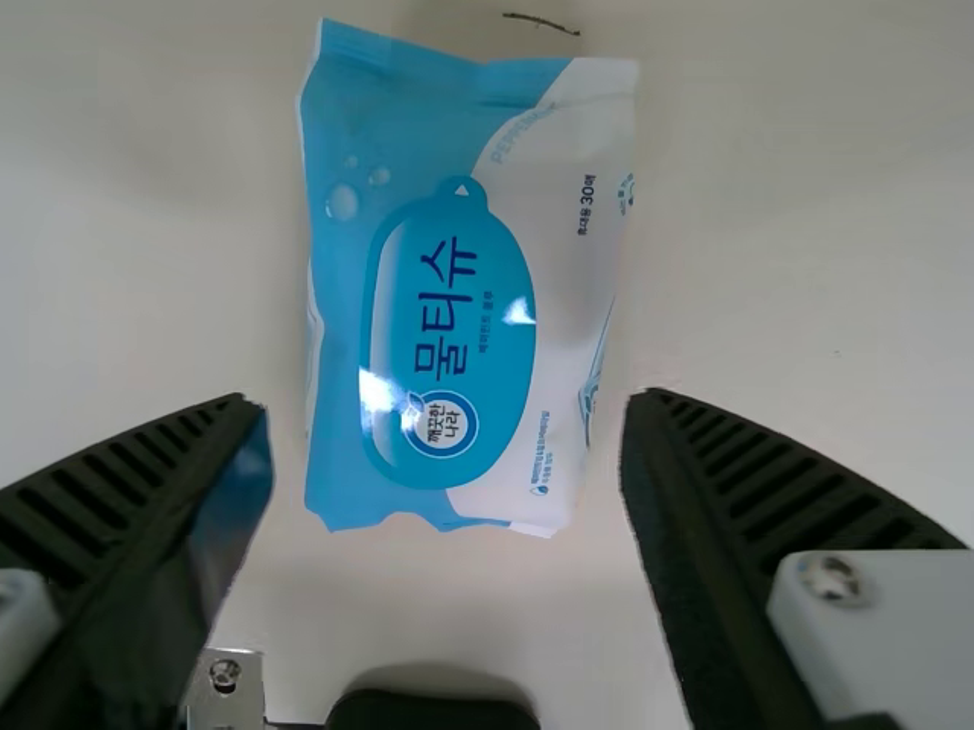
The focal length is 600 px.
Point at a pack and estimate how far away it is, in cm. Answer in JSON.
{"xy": [563, 350], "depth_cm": 14.9}
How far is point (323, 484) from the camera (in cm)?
16.8
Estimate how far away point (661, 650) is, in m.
0.242
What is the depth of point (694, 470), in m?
0.093
